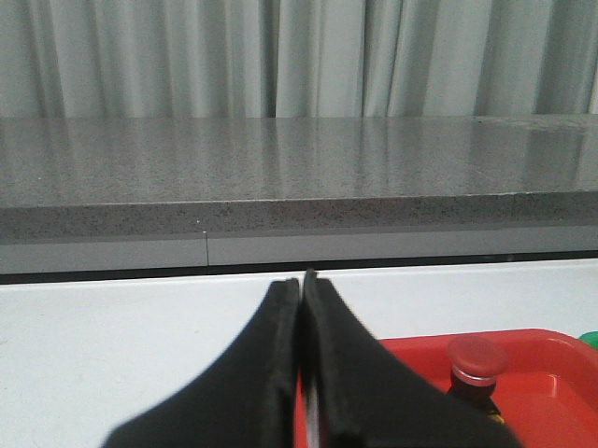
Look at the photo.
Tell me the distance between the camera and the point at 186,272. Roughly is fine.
approximately 580 mm

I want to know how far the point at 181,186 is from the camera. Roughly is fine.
approximately 595 mm

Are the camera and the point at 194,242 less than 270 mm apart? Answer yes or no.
no

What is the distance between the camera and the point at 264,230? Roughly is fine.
approximately 559 mm

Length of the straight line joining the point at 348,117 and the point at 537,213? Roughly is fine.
approximately 549 mm

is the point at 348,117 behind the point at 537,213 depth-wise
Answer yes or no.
yes

